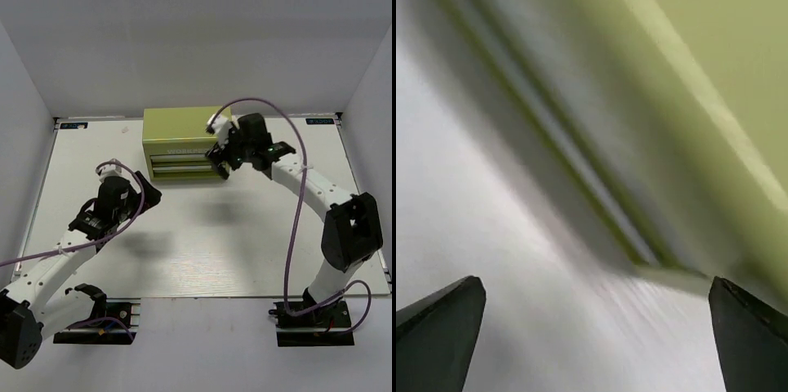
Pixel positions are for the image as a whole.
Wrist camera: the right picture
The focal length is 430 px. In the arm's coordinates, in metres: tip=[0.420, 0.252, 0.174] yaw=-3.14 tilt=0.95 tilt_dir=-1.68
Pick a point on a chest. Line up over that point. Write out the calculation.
Chest: at (755, 104)
Spot straight below the gripper: (571, 275)
Offset right in the image ≈ 0.036 m
Offset up in the image ≈ 0.050 m
Image right, in the arm's axes = (cos(yaw), sin(yaw)) = (cos(-3.14), sin(-3.14)) = (-1.000, -0.002)
Image up, in the arm's axes = (-sin(yaw), cos(yaw)) = (0.002, -1.000)
Move = offset right * image right + offset up * image up = 0.036 * (-1.000, -0.002) + 0.050 * (0.002, -1.000) = (-0.036, -0.050) m
Goal = tip + move = (0.420, 0.252) + (-0.036, -0.050) = (0.384, 0.202) m
Distance to move = sqrt((-0.036)^2 + (-0.050)^2) = 0.062 m
Lined up before the move (within 0.02 m)? 0.062 >= 0.02, so no
